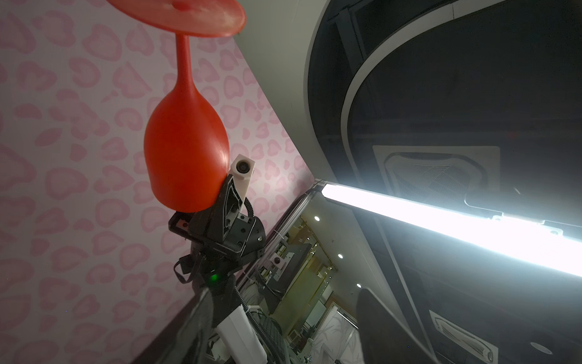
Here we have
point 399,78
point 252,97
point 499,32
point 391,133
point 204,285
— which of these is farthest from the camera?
point 391,133

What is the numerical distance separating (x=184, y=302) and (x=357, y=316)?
749mm

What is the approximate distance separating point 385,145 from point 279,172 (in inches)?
68.42

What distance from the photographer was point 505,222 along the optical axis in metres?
0.455

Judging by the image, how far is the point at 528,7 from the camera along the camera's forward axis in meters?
1.195

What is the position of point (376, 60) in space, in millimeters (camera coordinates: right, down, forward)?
(625, -832, 1556)

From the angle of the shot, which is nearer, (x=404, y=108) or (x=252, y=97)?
(x=252, y=97)

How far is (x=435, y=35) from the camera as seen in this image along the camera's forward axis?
151.4 cm

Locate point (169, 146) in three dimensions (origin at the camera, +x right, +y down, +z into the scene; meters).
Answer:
(-0.111, -0.030, 0.185)

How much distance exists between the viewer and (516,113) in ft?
4.828

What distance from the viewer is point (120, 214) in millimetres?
533

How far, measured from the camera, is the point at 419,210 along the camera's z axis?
58.6 cm

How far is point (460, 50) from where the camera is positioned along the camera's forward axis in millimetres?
1481

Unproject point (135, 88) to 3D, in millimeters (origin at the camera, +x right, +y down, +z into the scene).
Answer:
(-398, -223, 516)

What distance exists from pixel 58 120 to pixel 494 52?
2.137m

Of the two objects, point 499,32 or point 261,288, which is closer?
point 261,288

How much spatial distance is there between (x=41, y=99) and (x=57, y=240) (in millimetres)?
293

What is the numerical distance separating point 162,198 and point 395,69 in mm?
2113

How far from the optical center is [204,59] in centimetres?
61.1

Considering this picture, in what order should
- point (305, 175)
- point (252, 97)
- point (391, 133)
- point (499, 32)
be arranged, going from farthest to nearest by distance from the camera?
point (391, 133), point (499, 32), point (305, 175), point (252, 97)

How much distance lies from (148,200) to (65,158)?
19.1 centimetres

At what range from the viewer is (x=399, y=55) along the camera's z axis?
5.676 feet

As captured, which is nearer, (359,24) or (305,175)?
(305,175)
